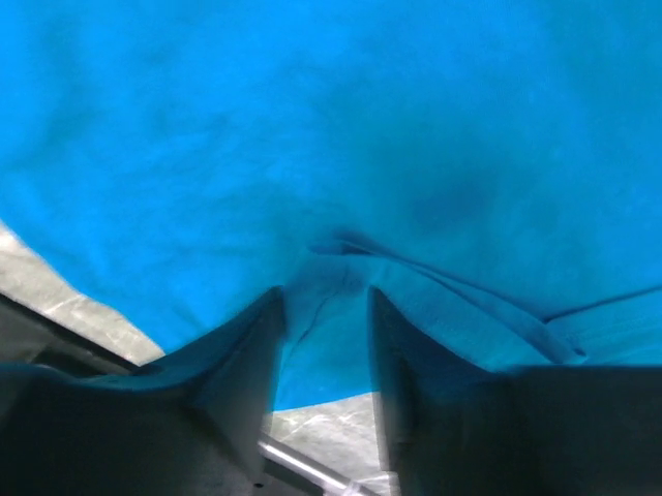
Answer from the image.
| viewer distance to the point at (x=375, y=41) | 115 millimetres |
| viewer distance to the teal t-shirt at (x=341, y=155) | 138 millimetres |
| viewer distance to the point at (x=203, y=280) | 171 millimetres |
